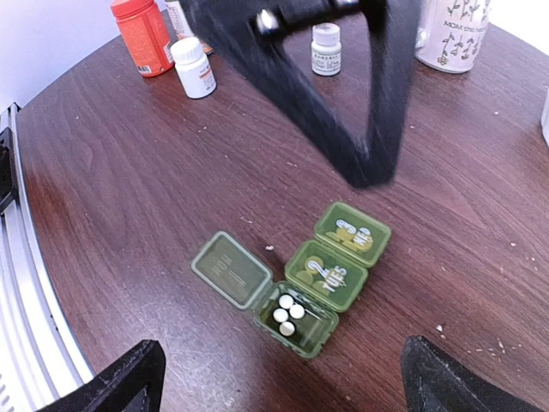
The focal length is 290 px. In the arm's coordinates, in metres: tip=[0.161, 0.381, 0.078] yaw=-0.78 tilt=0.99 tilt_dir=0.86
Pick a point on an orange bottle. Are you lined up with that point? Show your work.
Orange bottle: pixel (140, 21)
Where the gripper would land if lowered vertically: (297, 363)
Gap right in the image ≈ -0.148 m
Gap up in the image ≈ 0.303 m
Image right, in the arm's axes = (cos(yaw), sin(yaw)) = (cos(-0.78), sin(-0.78)) = (0.711, -0.703)
Image up, in the arm's axes = (-sin(yaw), cos(yaw)) = (0.703, 0.711)
Move = gap right * image right + gap up * image up = -0.148 * (0.711, -0.703) + 0.303 * (0.703, 0.711) = (0.108, 0.319) m
New position = tip + move = (0.161, 0.381) + (0.108, 0.319) = (0.269, 0.700) m
Distance to move = sqrt(0.108^2 + 0.319^2) = 0.337 m
Lined up (within 0.02 m)? 0.337 >= 0.02, so no
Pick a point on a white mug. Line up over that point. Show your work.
White mug: pixel (455, 25)
Where the gripper would land if lowered vertically: (297, 363)
Gap right in the image ≈ 0.180 m
Gap up in the image ≈ 0.261 m
Image right, in the arm's axes = (cos(yaw), sin(yaw)) = (cos(-0.78), sin(-0.78)) = (0.711, -0.703)
Image up, in the arm's axes = (-sin(yaw), cos(yaw)) = (0.703, 0.711)
Move = gap right * image right + gap up * image up = 0.180 * (0.711, -0.703) + 0.261 * (0.703, 0.711) = (0.311, 0.059) m
New position = tip + move = (0.161, 0.381) + (0.311, 0.059) = (0.472, 0.440) m
Distance to move = sqrt(0.311^2 + 0.059^2) = 0.317 m
Lined up to begin with (within 0.02 m)? 0.317 >= 0.02, so no
